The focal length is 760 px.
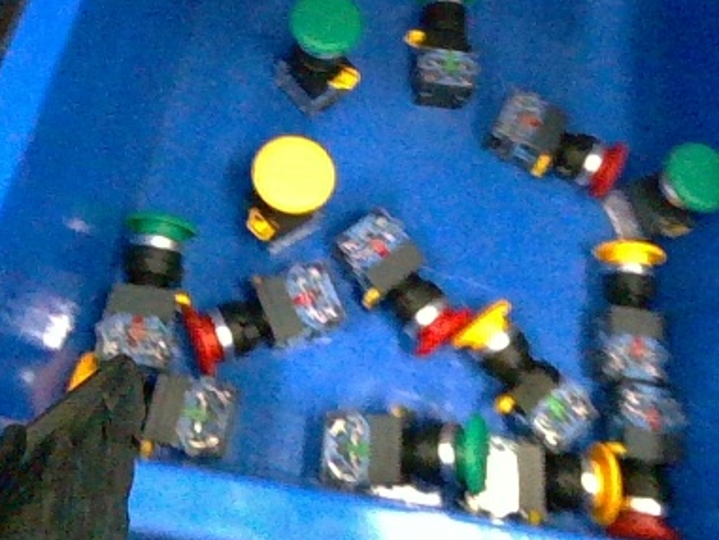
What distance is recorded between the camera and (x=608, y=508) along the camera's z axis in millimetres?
347

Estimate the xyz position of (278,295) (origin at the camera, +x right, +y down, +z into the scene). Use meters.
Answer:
(-0.039, 0.012, 0.368)

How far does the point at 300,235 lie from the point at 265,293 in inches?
1.69

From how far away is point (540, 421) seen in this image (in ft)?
1.197

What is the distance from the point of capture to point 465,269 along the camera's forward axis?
40.9 cm

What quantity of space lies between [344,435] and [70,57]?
0.200 m

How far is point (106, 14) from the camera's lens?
281 mm

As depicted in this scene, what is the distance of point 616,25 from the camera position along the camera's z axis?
1.619 feet

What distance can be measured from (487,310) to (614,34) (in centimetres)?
22.9

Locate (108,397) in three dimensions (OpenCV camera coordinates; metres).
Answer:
(-0.031, 0.015, 0.093)

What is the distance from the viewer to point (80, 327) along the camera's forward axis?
33.2 cm

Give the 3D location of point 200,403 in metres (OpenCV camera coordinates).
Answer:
(-0.069, 0.058, 0.337)

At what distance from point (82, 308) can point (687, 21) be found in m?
0.389

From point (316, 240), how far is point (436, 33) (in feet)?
0.486

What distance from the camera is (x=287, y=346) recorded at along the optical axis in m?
0.378

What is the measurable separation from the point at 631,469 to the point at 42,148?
0.949 ft

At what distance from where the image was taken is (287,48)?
17.52 inches

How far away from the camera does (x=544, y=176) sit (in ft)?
1.445
